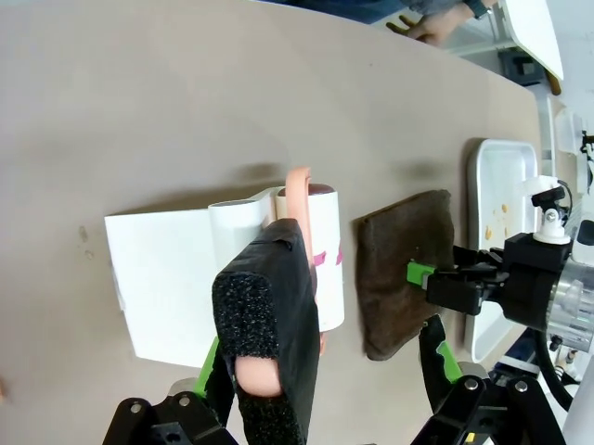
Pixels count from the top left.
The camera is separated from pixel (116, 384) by 20.6cm.
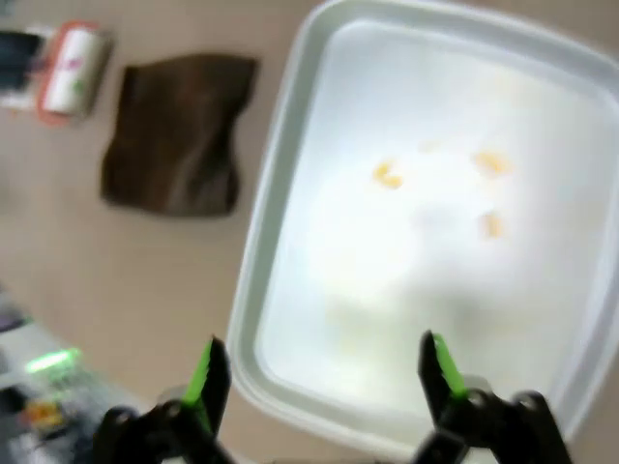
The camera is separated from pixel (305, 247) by 28.2cm.
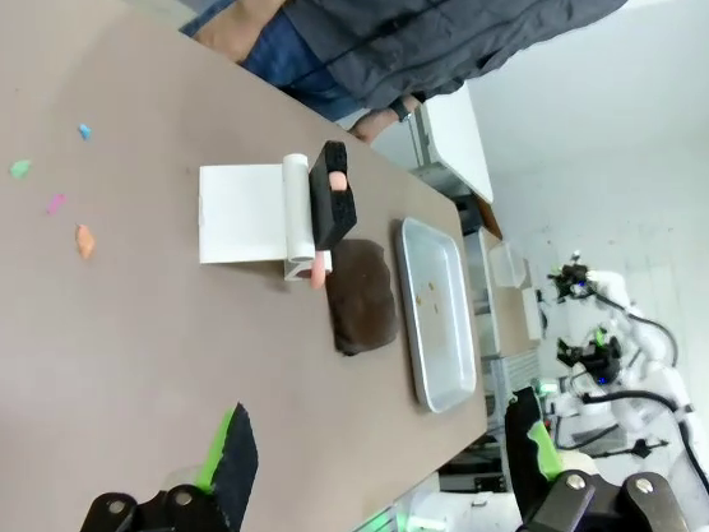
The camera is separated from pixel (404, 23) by 66.6cm.
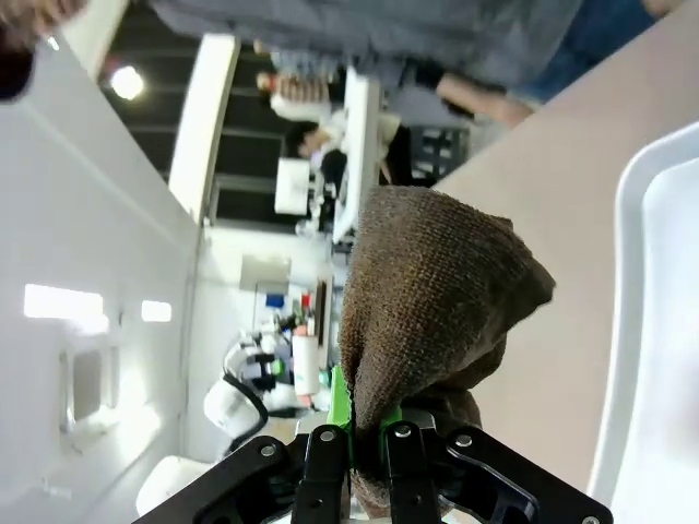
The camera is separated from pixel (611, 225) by 32.7cm.
